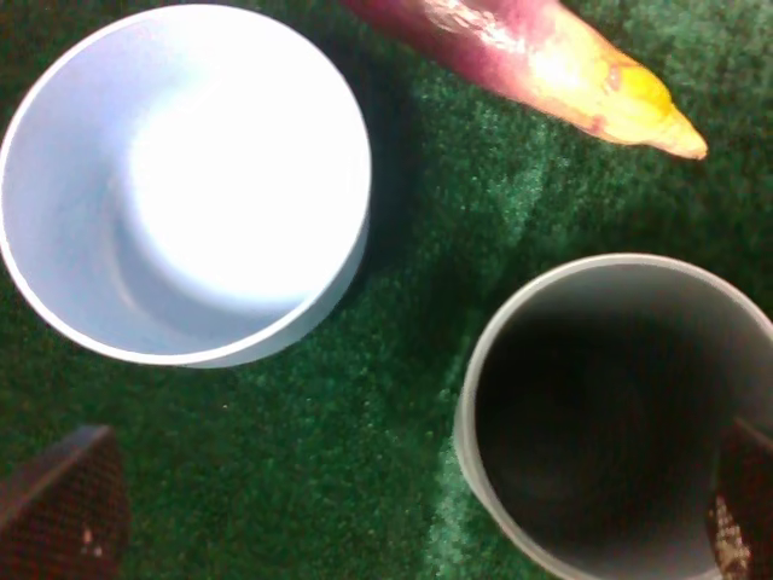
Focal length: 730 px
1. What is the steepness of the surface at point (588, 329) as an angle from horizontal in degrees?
85°
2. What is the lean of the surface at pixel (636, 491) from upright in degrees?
8°
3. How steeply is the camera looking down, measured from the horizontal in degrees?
78°
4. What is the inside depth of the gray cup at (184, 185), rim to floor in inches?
2.2 in
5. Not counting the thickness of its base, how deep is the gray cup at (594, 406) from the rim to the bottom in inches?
3.8 in
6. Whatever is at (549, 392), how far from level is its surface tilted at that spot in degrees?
8°
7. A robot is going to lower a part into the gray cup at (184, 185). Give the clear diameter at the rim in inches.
4.1 in
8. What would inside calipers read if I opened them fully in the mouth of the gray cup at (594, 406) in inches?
2.5 in
